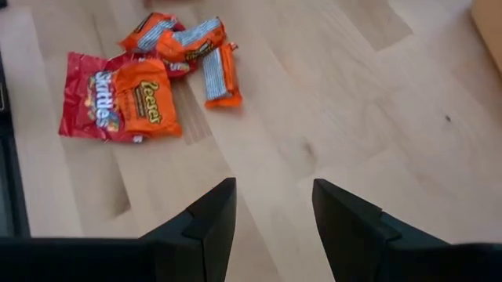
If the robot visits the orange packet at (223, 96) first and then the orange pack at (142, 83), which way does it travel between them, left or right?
Left.

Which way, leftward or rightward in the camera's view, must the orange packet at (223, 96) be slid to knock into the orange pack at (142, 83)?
Leftward.

